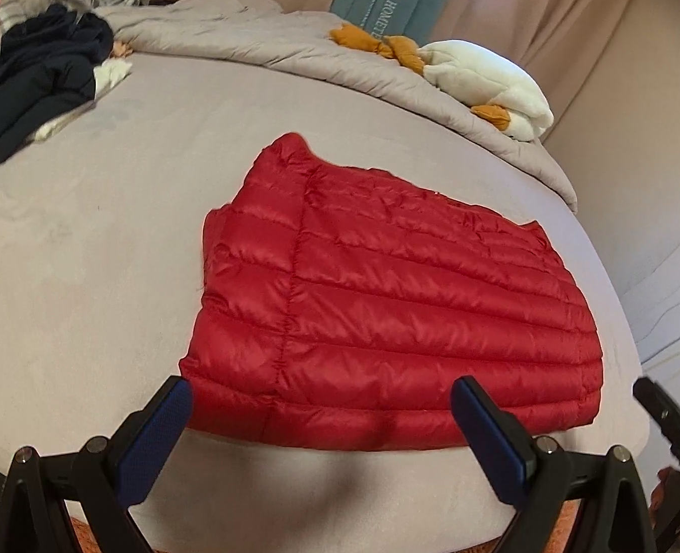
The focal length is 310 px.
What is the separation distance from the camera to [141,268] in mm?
220

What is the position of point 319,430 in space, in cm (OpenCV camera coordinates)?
(-1.1, 8.4, 15.4)

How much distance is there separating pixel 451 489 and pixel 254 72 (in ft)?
2.54

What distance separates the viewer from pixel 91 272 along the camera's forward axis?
0.20m

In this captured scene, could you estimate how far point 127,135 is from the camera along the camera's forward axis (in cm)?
31.4

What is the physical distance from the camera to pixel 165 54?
52.3 cm

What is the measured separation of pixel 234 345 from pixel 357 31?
106.1 cm

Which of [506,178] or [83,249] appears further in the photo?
[506,178]

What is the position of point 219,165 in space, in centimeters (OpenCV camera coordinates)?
(-14.1, -13.3, 32.9)

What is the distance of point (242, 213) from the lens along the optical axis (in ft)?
0.61

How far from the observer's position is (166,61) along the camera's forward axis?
1.638ft

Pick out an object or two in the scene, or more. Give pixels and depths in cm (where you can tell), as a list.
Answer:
- bed (73, 273): 19.0 cm
- dark clothes (23, 92)

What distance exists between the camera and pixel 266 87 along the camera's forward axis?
51.7 centimetres

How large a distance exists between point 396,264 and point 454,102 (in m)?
0.76

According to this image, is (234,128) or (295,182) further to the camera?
(234,128)

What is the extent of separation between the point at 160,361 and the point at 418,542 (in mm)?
237

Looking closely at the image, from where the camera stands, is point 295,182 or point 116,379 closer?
point 116,379

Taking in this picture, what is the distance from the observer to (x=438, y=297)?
0.19m
